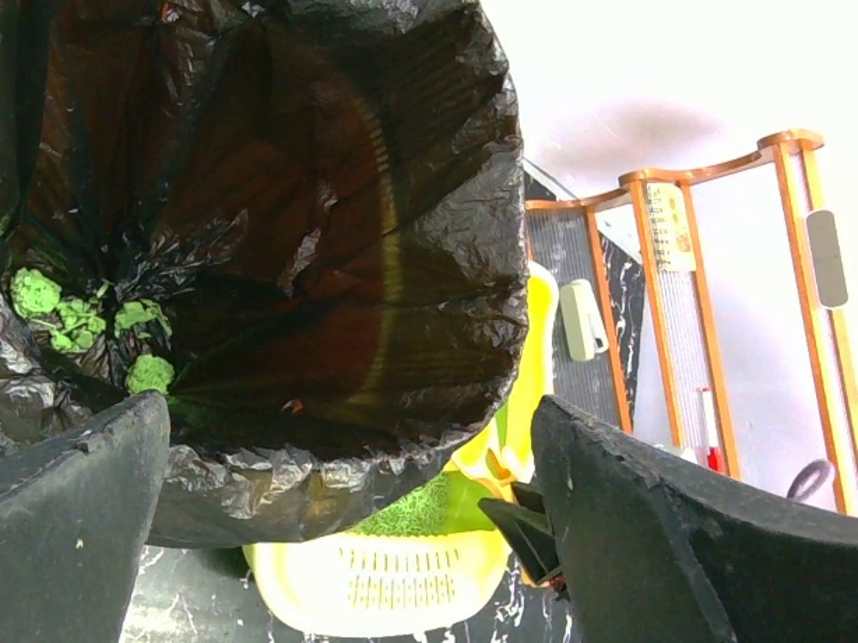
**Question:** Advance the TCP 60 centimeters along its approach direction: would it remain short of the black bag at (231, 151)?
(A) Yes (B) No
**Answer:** B

